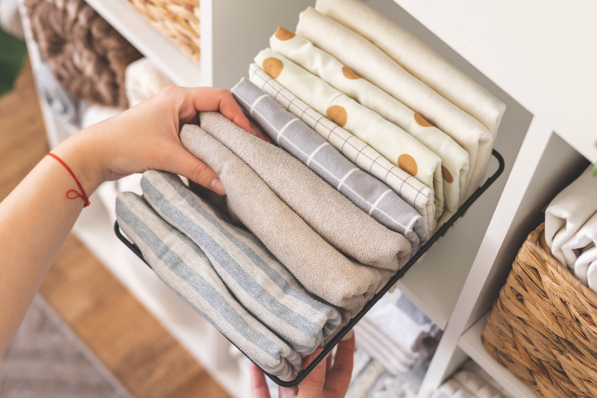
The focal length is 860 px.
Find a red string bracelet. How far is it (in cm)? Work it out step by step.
Position in the image: (78, 183)
Opposite edges: (50, 152), (87, 206)
Apparent size = √((87 - 50)² + (206 - 152)²) = 65 px
Physical size ≈ 6.3 cm
Distance = focal length × physical size / apparent size = 860 × 6.3 / 65 = 83.4 cm
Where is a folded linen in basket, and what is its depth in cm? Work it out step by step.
Position in the image: (312, 197)
Opposite edges: (200, 114), (402, 263)
Apparent size = √((402 - 200)² + (263 - 114)²) = 251 px
Physical size ≈ 21.2 cm
Distance = focal length × physical size / apparent size = 860 × 21.2 / 251 = 72.6 cm
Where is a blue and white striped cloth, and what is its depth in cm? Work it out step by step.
Position in the image: (243, 265)
Opposite edges: (146, 171), (324, 339)
Apparent size = √((324 - 146)² + (339 - 171)²) = 245 px
Physical size ≈ 20.5 cm
Distance = focal length × physical size / apparent size = 860 × 20.5 / 245 = 72.0 cm
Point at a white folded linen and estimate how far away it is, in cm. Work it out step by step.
Position in the image: (401, 87)
Opposite edges: (302, 12), (489, 158)
Apparent size = √((489 - 302)² + (158 - 12)²) = 237 px
Physical size ≈ 21.4 cm
Distance = focal length × physical size / apparent size = 860 × 21.4 / 237 = 77.7 cm
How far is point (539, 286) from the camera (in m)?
0.761
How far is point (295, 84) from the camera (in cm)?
78.6
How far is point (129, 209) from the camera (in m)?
0.762
